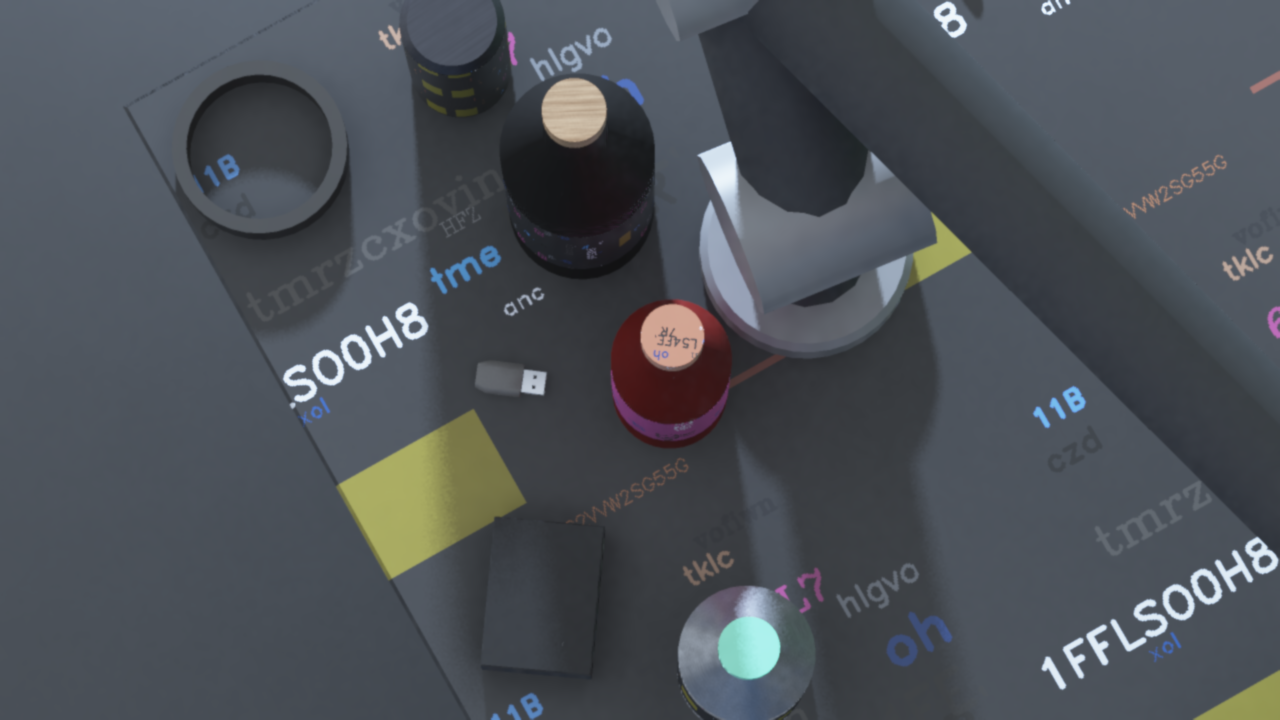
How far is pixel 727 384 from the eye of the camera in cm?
255.8

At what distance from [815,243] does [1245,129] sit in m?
0.336

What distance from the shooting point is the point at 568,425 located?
2.678 metres

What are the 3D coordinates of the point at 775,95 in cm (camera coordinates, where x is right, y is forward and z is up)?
(6.3, 238.6, 12.3)

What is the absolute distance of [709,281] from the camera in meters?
2.654

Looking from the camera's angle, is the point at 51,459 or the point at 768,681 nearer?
the point at 768,681

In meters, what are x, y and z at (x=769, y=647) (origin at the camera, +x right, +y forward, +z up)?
(0.063, 2.501, -0.140)

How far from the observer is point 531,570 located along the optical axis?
2635 millimetres

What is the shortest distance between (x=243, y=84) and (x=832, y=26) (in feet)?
1.562

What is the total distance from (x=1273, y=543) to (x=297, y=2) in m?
1.212

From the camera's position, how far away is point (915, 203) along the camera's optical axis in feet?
8.090

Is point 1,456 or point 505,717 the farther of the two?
point 1,456

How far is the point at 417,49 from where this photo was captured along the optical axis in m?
2.566

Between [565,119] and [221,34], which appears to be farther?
[221,34]

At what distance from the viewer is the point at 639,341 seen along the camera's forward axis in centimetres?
250.6

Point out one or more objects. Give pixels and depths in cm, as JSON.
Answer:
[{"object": "can", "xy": [456, 53], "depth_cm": 256.6}]

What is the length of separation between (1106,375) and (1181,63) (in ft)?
1.116

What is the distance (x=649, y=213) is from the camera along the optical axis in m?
2.620
